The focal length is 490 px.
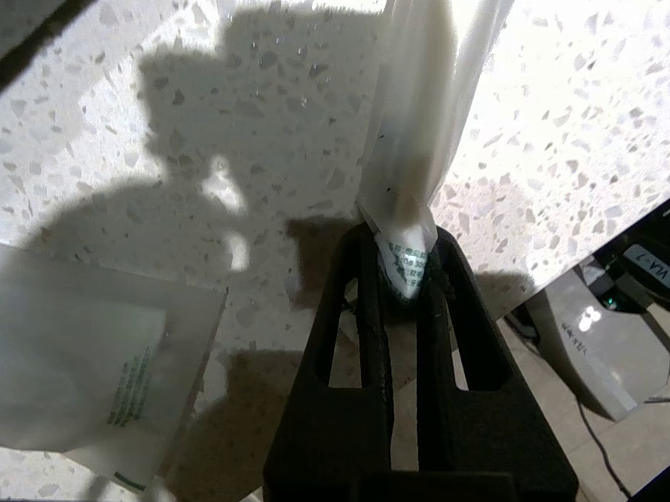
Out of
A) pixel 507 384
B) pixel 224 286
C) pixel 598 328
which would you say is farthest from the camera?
pixel 598 328

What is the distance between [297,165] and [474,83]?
48mm

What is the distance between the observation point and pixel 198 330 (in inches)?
5.44

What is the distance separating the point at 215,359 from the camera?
14.6cm

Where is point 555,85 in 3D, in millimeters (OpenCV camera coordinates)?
(56, -42, 122)

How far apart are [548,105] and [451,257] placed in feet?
0.162

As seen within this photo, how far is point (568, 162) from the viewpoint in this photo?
128 millimetres

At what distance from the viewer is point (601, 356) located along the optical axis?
86.2 cm

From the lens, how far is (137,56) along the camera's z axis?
0.120 m

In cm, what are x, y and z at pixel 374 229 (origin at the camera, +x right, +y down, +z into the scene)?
(1.0, -0.5, 11.6)

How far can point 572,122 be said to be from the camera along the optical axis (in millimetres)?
125

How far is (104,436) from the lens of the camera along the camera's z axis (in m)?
0.141

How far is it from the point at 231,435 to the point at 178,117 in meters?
0.097

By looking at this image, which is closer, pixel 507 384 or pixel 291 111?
pixel 507 384

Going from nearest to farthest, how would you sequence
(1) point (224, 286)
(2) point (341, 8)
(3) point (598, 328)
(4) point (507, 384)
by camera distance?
(4) point (507, 384) < (2) point (341, 8) < (1) point (224, 286) < (3) point (598, 328)

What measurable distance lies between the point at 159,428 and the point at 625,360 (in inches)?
37.02

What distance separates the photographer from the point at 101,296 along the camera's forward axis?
0.443 feet

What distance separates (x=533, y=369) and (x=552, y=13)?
114.5 centimetres

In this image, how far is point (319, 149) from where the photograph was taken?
4.99 inches

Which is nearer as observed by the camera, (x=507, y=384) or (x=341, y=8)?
(x=507, y=384)

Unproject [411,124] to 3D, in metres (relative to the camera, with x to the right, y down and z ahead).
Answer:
(0.017, -0.028, 0.110)

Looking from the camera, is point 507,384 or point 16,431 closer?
point 507,384

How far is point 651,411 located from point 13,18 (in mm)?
1411
